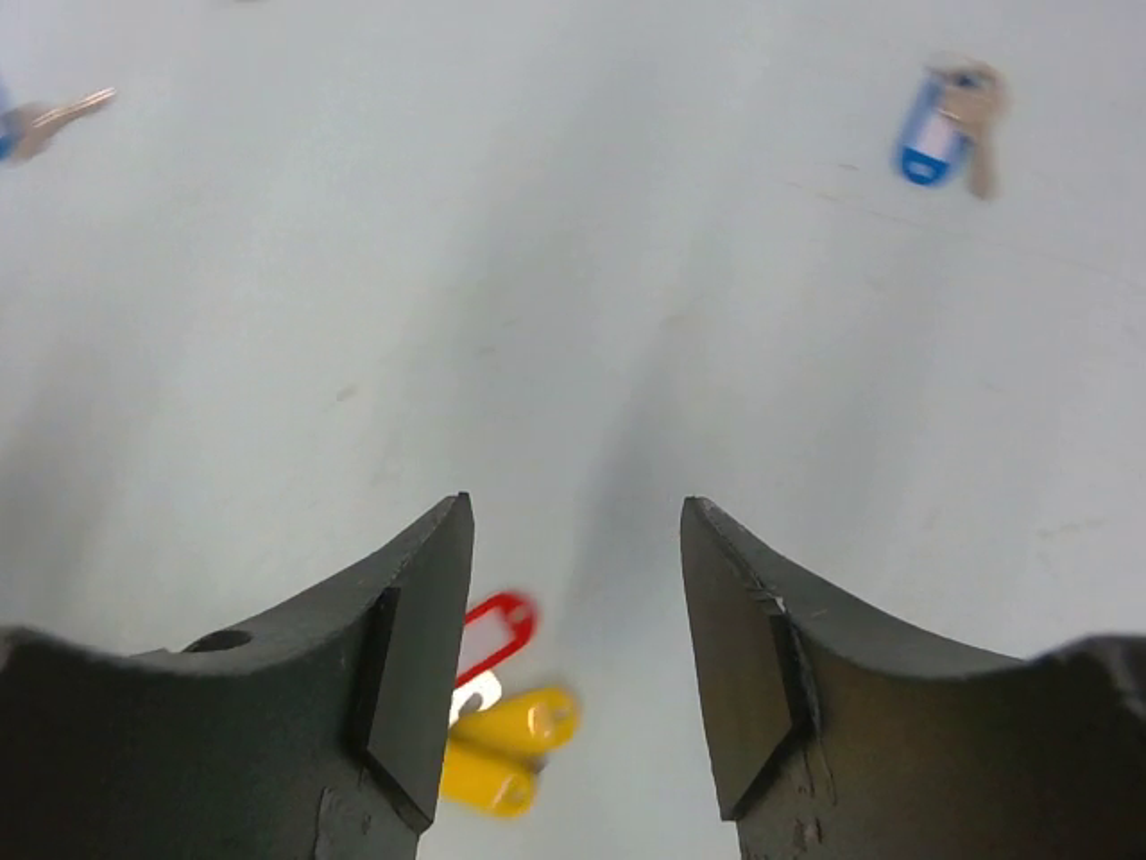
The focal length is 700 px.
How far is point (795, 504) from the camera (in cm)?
25.9
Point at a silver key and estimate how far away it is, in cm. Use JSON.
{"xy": [38, 120], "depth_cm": 31.1}
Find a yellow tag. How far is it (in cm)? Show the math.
Location: (530, 724)
Edges: (468, 743), (578, 710)
Apparent size = √((578 - 468)² + (743 - 710)²) = 115 px
Actual size ≈ 4.2 cm
Depth = focal length · actual size / apparent size = 700 · 4.2 / 115 = 25.6 cm
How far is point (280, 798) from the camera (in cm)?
6.1
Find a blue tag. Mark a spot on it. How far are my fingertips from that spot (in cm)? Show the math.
Where the fingertips would meet: pixel (575, 514), depth ≈ 14.9 cm
Blue tag: pixel (933, 147), depth ≈ 27.3 cm
Ahead = object depth - fingertip depth = 27.3 - 14.9 = 12.4 cm
Right of the fingertips ≈ 14.0 cm
Down from the fingertips ≈ -13.0 cm
Total distance = √(ahead² + right² + down²) = √(12.4² + 14.0² + (-13.0)²) = 22.8 cm
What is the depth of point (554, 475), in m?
0.27
